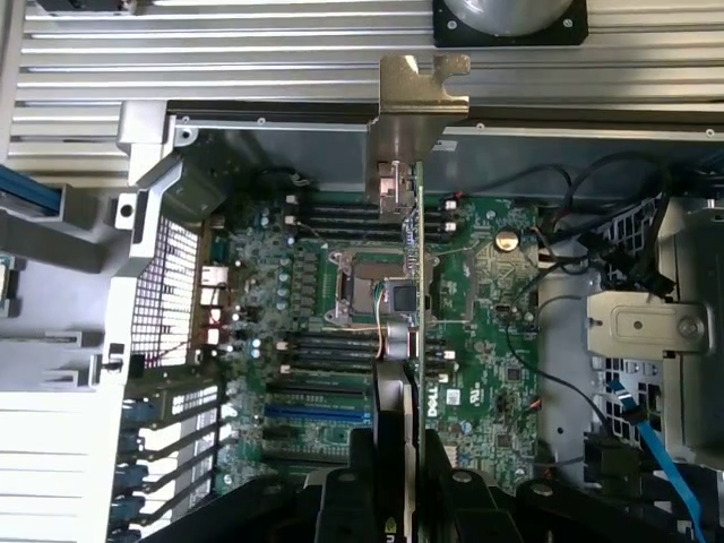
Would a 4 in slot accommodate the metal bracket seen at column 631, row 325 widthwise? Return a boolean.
True
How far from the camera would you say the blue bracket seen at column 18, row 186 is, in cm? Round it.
37
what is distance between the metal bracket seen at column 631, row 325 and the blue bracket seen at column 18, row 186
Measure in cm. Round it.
50
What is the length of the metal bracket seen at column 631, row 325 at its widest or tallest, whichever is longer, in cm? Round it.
8
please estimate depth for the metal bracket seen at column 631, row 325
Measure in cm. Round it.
32
